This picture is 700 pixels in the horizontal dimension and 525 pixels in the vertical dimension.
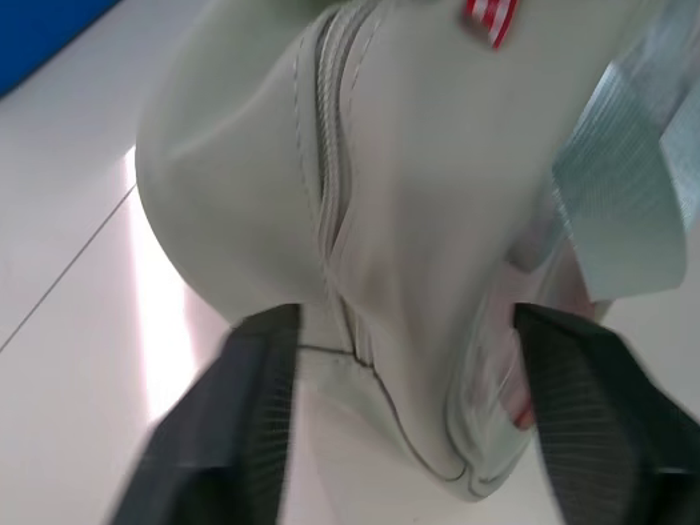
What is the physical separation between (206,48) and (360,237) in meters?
0.054

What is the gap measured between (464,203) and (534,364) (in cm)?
3.3

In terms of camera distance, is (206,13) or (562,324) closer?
(562,324)

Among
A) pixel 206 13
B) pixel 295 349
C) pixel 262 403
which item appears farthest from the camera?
pixel 206 13

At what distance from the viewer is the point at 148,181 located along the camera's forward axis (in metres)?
0.124

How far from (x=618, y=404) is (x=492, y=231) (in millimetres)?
31

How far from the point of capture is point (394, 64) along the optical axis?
89 millimetres

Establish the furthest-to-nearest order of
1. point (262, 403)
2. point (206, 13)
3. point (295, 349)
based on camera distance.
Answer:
point (206, 13) → point (295, 349) → point (262, 403)

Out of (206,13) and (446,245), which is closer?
(446,245)

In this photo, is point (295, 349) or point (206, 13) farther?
point (206, 13)

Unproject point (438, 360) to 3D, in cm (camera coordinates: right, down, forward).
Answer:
(1.7, 1.9, 9.9)

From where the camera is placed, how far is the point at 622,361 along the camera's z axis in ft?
0.247

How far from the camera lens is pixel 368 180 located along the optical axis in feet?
0.309

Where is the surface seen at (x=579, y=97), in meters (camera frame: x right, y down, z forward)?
(0.036, -0.026, 0.083)

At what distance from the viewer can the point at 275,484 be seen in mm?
74

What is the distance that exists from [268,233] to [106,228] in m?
0.211

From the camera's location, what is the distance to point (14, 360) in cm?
26.1

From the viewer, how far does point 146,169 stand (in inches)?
4.90

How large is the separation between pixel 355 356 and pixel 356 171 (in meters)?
0.054

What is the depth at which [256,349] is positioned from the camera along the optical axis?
8.0 cm

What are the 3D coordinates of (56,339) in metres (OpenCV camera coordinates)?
(-0.146, 0.038, 0.263)

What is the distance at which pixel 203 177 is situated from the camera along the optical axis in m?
0.118
